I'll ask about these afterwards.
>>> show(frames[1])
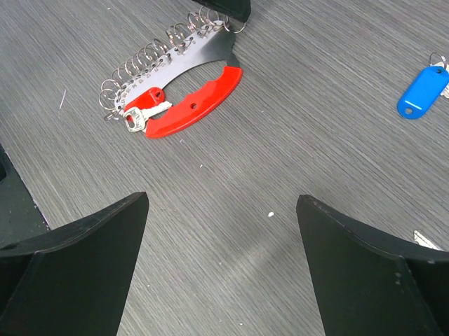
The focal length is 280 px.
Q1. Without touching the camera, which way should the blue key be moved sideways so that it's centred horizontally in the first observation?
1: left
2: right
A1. 1

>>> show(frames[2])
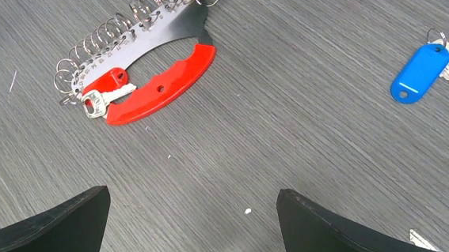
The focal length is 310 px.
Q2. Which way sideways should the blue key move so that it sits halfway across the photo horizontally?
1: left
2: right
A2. 1

